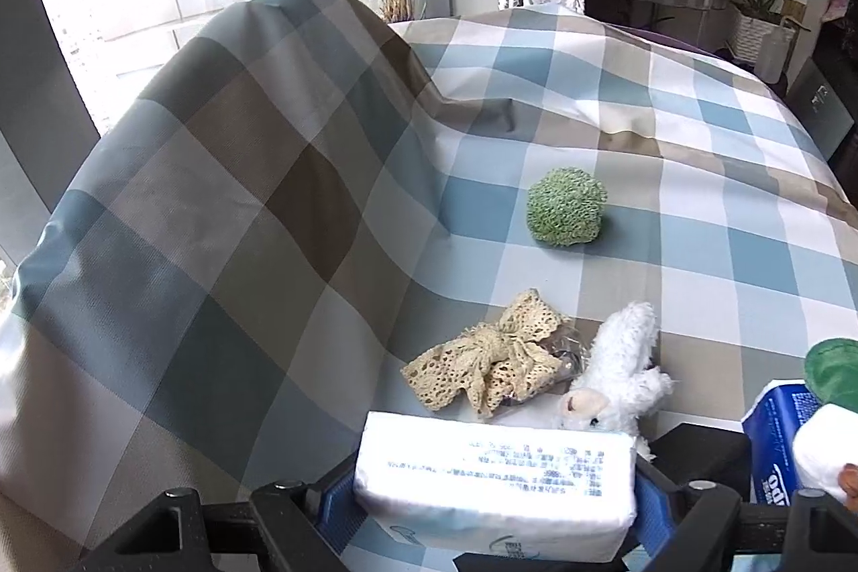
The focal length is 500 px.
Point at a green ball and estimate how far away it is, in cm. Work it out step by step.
Pixel: (567, 200)
Edges: (527, 200), (601, 212)
Size in the image = sqrt((601 - 527)^2 + (212 - 200)^2) = 75 px
Physical size: about 5.4 cm
Distance from the camera = focal length * physical size / size in the image = 500 * 5.4 / 75 = 36.0 cm
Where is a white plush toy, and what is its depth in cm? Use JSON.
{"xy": [619, 385], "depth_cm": 25.9}
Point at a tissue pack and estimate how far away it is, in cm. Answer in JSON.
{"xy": [473, 487], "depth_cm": 11.3}
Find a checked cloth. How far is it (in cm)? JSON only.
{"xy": [302, 209], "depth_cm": 25.0}
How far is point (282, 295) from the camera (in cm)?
23.3
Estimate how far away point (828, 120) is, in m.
0.80
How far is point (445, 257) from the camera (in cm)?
36.8
